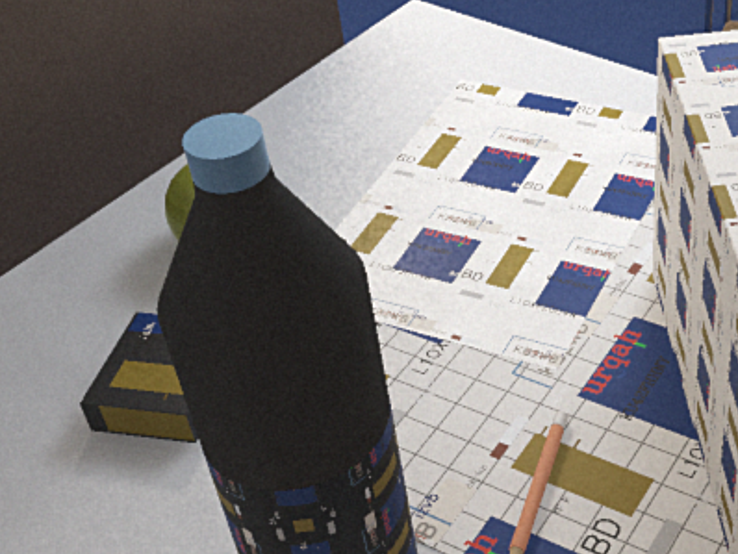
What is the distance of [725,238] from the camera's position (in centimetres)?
58.2

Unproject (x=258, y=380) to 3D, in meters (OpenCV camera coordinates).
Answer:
(-0.043, 0.041, 0.494)

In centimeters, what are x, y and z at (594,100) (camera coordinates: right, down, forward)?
(18.8, -14.8, 101.3)

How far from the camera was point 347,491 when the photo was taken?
1.802 feet

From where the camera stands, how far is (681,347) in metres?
0.746

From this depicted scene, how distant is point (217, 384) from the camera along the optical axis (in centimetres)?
50.0

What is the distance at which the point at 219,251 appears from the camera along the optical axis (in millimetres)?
480

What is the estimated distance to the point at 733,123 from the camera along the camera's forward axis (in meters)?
0.642

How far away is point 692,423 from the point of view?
0.732 m

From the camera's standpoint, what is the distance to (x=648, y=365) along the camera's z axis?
77.4 centimetres

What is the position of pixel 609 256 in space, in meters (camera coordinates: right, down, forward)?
(0.170, -0.015, 0.859)

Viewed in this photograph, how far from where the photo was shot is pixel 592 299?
82.8cm
